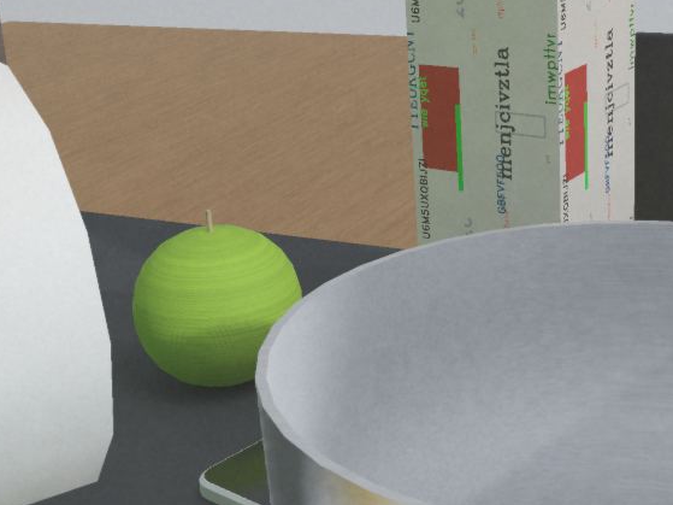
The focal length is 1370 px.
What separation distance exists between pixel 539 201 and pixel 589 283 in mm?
110

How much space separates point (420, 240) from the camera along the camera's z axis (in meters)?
0.614

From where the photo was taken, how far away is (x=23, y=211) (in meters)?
0.275

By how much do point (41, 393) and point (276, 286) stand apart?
1.064ft

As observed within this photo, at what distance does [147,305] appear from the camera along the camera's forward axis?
601 mm

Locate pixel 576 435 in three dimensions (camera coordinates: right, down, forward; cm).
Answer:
(8.4, 6.4, 48.3)

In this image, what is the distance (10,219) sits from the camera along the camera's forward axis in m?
0.274

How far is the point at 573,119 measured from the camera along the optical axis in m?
0.563

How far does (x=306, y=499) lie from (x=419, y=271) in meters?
0.136

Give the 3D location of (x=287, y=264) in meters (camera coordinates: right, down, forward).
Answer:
(-0.022, 0.005, 0.617)

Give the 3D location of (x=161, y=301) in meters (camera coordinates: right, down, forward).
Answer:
(-0.076, 0.021, 0.595)

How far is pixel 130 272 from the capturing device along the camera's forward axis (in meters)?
0.778

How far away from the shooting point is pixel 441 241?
451 millimetres

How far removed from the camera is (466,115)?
1.898ft

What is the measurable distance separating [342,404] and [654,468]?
0.123 metres

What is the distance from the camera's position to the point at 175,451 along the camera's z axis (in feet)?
1.878
